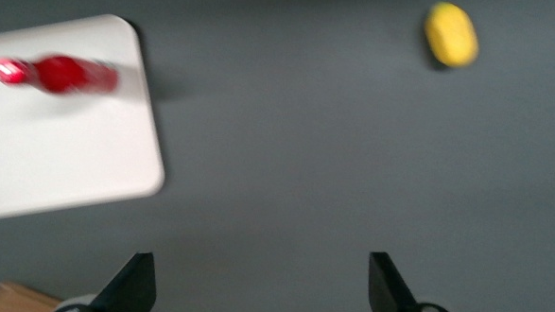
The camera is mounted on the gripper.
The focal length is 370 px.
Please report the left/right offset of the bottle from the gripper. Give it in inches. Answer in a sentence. I need to move sideways to line up with the bottle, and the move is 9.3 in to the left.
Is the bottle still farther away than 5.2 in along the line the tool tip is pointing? Yep.
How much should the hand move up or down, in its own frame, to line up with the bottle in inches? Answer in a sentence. Seen from the wrist camera, the bottle sits off the gripper axis vertically, at 3.4 in up.
